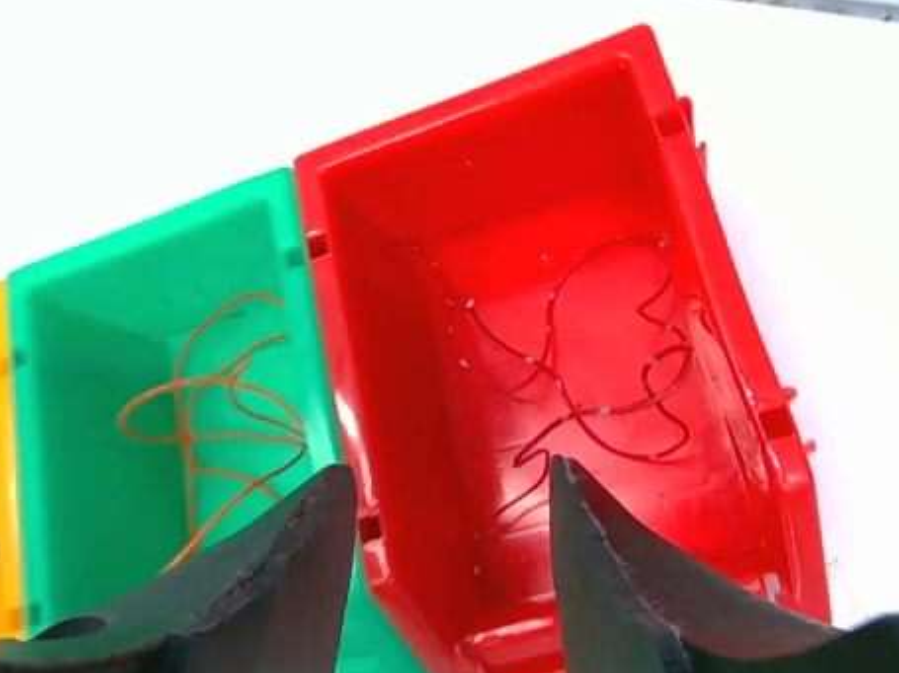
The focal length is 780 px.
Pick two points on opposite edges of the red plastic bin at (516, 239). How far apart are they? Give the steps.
Actual size ≈ 11.5 cm
Edge pixels: (337, 410), (752, 318)
Apparent size = sqrt((752 - 337)^2 + (410 - 318)^2) = 425 px
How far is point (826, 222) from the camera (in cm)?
27.1
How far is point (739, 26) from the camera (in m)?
0.295
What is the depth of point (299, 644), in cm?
8.9
